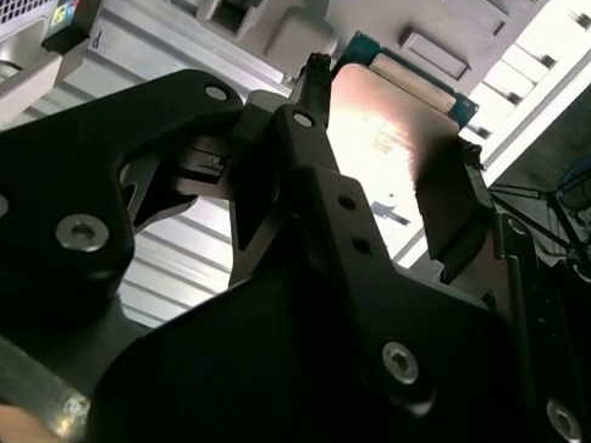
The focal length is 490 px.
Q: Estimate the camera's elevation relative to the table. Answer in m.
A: 0.371 m
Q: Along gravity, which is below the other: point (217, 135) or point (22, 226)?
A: Point (217, 135)
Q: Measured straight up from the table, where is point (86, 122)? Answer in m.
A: 0.300 m
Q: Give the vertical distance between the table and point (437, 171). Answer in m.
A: 0.247 m
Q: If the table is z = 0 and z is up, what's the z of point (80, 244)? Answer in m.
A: 0.325 m
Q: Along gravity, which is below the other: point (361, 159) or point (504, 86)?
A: Point (504, 86)
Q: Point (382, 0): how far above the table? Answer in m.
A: 0.000 m
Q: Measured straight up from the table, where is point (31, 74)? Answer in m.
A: 0.085 m
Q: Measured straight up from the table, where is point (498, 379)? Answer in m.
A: 0.328 m
